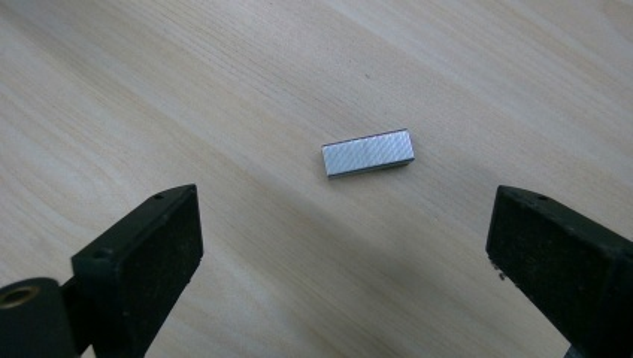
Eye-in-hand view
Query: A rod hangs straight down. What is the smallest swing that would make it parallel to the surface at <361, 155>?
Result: 89°
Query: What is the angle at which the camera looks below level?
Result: 82°
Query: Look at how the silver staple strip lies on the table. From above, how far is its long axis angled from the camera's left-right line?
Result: 10°
